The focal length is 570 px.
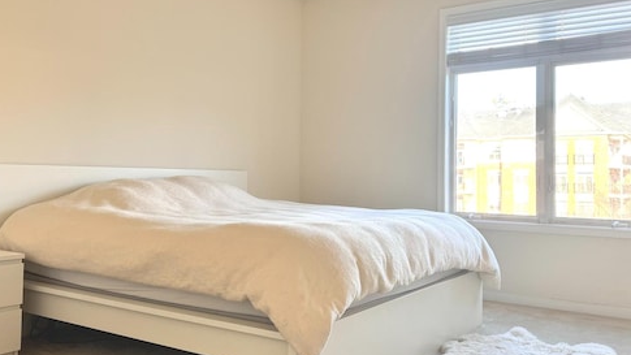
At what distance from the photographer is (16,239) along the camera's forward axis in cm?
286

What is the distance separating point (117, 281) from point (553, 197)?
291 cm

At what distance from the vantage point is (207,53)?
4193 millimetres

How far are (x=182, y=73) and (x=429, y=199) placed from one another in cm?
208

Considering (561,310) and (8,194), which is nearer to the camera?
(8,194)

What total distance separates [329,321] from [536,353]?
1379mm

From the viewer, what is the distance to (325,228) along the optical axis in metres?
2.23

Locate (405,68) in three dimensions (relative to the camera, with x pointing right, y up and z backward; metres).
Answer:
(0.73, 0.89, -4.57)

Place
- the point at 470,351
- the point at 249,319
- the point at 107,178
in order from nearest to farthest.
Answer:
the point at 249,319 < the point at 470,351 < the point at 107,178

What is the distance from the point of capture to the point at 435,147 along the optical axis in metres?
4.41

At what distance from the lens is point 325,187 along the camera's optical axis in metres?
4.97

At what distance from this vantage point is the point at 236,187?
12.9ft

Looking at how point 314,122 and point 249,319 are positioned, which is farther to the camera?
point 314,122

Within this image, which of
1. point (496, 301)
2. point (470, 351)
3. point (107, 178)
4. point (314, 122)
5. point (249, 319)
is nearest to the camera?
point (249, 319)

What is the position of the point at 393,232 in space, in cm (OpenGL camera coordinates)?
(34, -24, -247)

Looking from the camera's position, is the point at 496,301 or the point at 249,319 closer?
the point at 249,319

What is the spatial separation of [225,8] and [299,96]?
1.11m

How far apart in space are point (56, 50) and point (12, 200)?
2.93 feet

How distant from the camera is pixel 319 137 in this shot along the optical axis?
502 centimetres

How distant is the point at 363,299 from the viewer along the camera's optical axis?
2.26m

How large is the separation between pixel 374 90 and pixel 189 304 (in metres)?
2.89

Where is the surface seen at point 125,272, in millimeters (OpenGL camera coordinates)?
(-790, -394, -2424)

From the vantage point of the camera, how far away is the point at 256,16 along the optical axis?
463 centimetres
